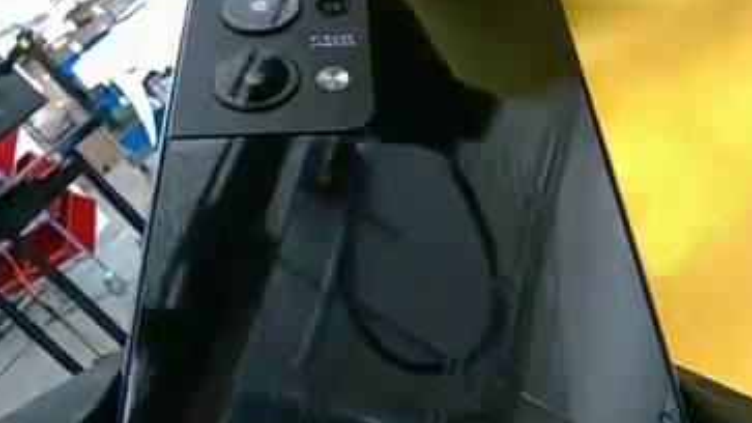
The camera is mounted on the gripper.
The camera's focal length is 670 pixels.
Because of the cloth @ (721, 175), which side of the frame is the risky lane, left or right?
Answer: right
To drag the cloth @ (721, 175) away from the centre of the photo, which way should it be pulled, right or left?
Answer: right
